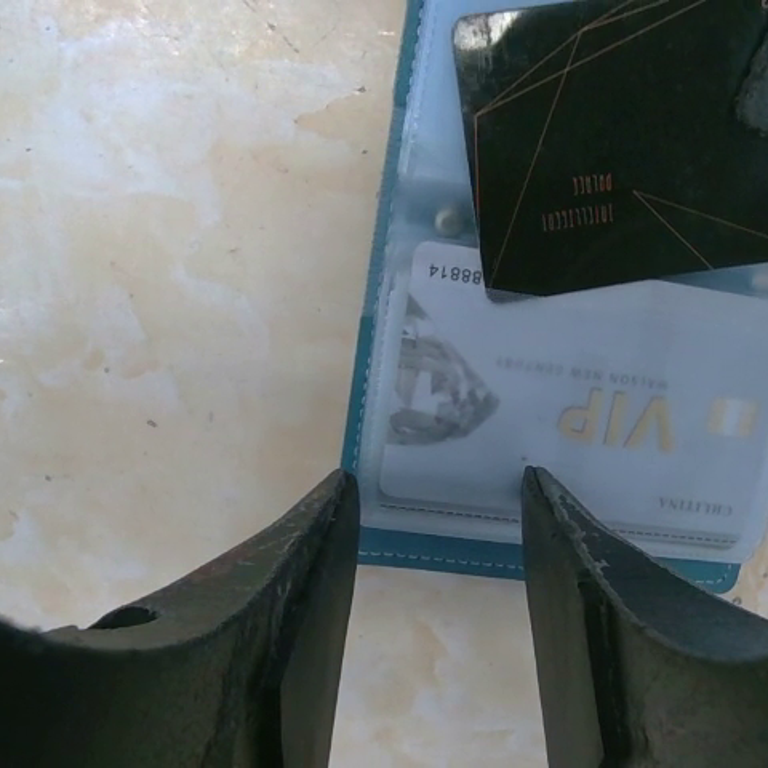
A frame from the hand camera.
Are the gripper and the black card aligned to within 3 cm?
A) Yes
B) No
B
Still short of the black card after the jaws advance 8 cm straight ahead?
A) Yes
B) No
B
